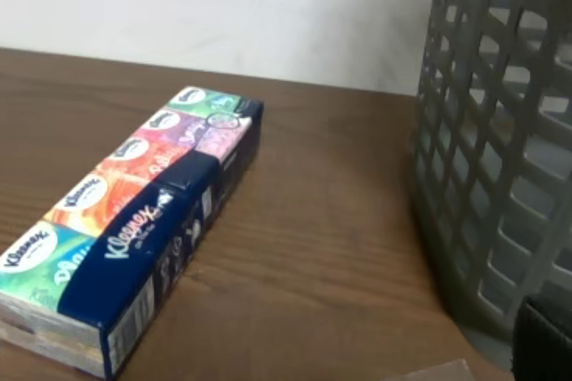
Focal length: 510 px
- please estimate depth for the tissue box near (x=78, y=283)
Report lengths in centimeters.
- Approximately 25 cm
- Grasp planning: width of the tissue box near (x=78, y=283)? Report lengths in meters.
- Approximately 0.08 m
